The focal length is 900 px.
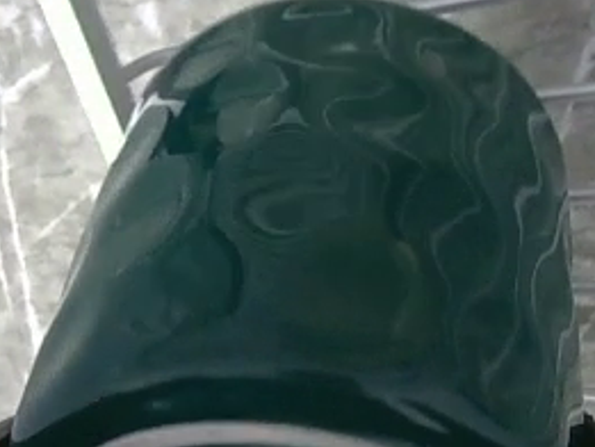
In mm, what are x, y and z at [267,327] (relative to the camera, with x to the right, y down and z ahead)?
(-4, 13, 108)

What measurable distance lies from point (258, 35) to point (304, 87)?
0.057ft

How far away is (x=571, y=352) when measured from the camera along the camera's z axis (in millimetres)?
129

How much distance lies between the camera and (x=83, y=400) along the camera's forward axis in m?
0.111

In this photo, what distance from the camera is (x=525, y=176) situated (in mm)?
138

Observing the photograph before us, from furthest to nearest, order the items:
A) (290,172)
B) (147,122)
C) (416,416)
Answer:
(147,122) → (290,172) → (416,416)

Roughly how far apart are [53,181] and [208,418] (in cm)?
24.8

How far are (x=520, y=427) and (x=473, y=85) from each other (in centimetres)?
5.8

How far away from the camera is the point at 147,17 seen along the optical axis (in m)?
0.281

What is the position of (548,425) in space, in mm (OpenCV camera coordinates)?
(33, 27, 115)

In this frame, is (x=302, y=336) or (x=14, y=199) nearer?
(x=302, y=336)

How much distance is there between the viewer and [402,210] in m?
0.120

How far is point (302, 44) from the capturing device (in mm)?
144

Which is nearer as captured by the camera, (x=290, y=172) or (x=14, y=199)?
(x=290, y=172)

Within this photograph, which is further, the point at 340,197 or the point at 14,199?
the point at 14,199

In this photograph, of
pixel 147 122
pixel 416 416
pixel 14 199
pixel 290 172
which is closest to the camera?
pixel 416 416

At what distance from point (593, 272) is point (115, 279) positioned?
0.567 ft

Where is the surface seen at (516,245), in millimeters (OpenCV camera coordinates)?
(31, 3, 127)

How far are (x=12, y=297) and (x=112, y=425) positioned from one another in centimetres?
29.4

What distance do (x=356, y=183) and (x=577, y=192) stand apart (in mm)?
140

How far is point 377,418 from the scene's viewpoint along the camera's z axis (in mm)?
102

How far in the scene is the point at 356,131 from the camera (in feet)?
0.423

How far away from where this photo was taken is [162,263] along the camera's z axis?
0.389ft
